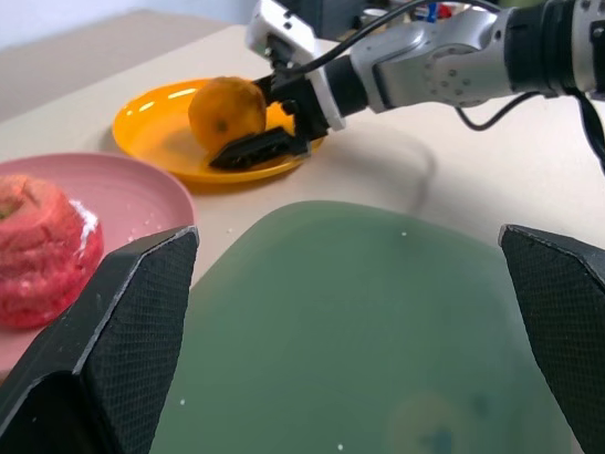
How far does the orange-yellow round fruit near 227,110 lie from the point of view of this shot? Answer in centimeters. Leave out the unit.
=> 36.2
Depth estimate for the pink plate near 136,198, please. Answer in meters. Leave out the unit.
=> 0.332
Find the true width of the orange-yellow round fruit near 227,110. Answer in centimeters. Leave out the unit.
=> 6.8
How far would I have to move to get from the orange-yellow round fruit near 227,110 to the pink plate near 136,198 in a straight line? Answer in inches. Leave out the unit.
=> 4.0
